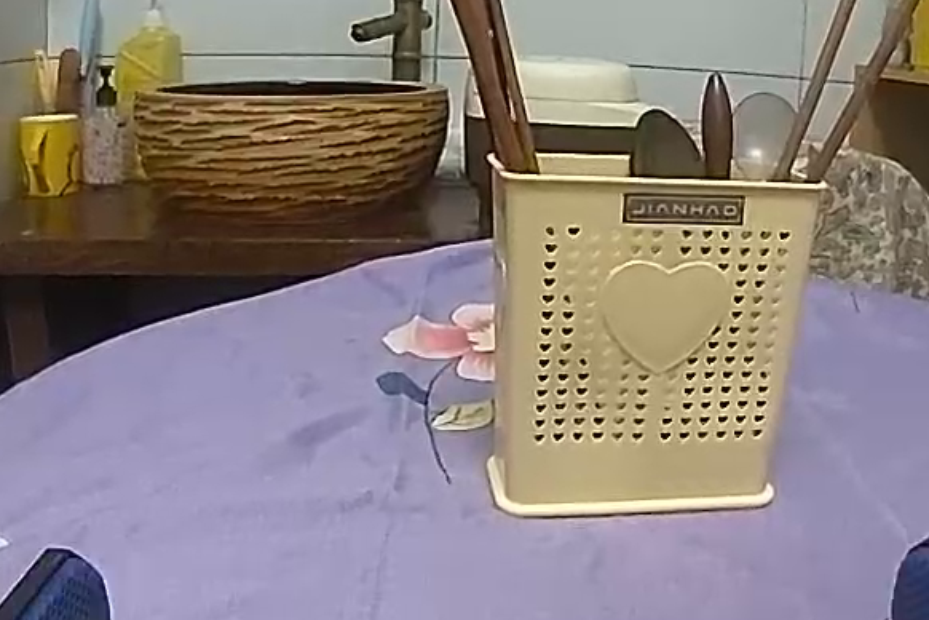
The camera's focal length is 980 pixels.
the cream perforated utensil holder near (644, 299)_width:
5.1 in
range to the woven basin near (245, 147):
38.8 in
